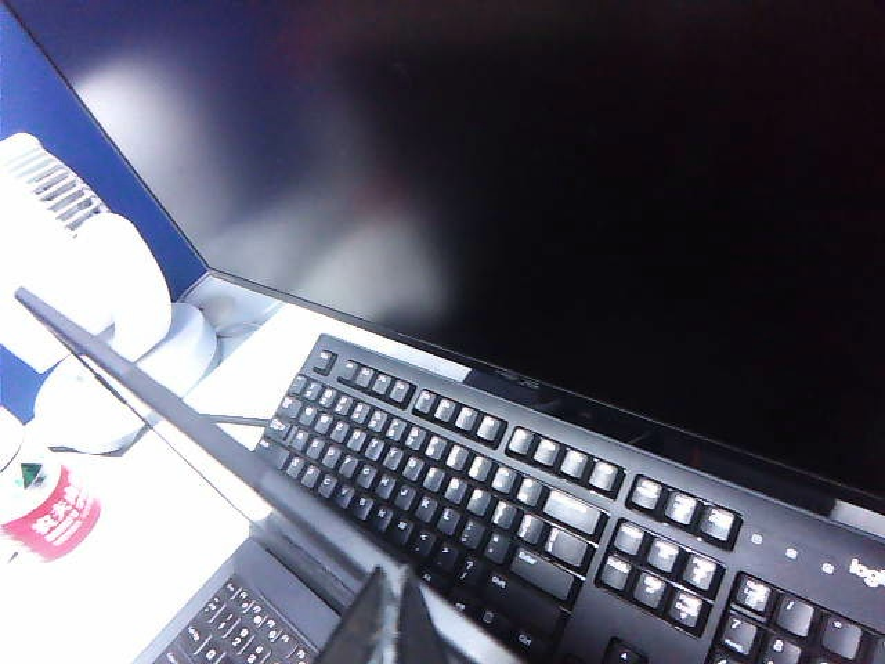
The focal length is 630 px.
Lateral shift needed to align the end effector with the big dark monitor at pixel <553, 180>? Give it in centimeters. right: 4.0 centimeters
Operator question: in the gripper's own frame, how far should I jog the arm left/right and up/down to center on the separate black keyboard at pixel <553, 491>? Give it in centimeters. right: 6.7 centimeters; down: 20.0 centimeters
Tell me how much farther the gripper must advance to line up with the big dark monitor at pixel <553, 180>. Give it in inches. 5.6 inches
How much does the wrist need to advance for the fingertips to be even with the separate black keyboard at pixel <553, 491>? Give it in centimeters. 21.3 centimeters
